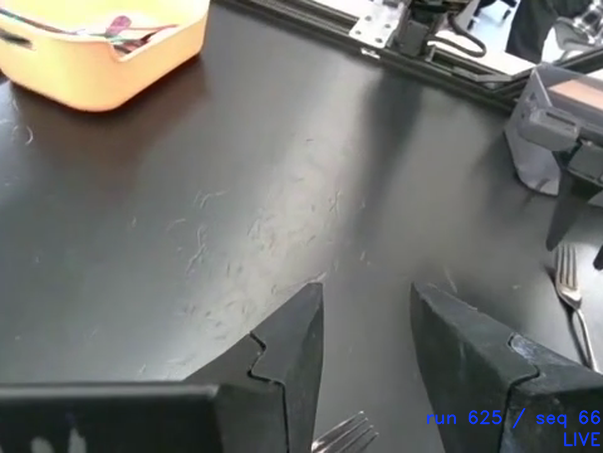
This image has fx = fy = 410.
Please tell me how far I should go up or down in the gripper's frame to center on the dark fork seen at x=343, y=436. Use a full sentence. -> Seen from the wrist camera, the dark fork seen at x=343, y=436 sits off the gripper axis vertically, at 151 millimeters down.
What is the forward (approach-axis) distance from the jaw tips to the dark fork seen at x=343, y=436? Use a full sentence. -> For the fingertips to be even with the dark fork seen at x=343, y=436, the arm must advance 97 millimeters.
